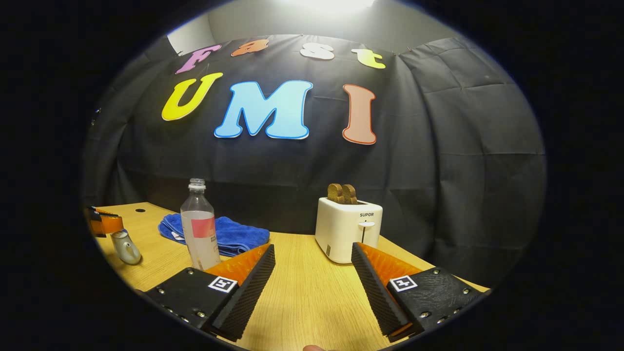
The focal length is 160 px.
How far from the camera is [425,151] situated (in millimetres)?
540

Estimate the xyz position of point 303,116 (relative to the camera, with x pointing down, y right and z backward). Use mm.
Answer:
(-259, -31, -530)

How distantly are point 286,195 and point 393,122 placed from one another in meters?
0.547

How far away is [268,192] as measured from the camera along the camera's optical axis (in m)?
0.526

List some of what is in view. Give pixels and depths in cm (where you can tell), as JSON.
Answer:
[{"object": "tabletop", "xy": [302, 297], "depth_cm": 18.9}, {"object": "toaster", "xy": [349, 228], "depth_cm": 30.6}, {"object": "small grey teapot", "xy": [126, 246]}, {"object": "water bottle", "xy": [201, 228]}]

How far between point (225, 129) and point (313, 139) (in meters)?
0.340

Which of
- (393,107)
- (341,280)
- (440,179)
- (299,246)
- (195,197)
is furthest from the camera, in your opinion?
(393,107)

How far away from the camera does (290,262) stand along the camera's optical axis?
0.326 m

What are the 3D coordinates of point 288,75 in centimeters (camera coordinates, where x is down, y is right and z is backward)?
(-50.4, -10.0, -53.3)

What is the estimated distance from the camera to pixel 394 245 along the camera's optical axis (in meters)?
0.413

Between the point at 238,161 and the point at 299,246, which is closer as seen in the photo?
the point at 299,246

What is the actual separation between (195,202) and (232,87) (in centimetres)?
60.3

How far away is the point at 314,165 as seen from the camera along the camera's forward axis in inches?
21.14

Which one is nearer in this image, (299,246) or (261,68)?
(299,246)

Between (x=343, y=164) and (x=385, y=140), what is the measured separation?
21.8 cm

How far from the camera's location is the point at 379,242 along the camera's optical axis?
458 mm

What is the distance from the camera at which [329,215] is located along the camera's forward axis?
37.3cm

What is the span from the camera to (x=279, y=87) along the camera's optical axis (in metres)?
0.524
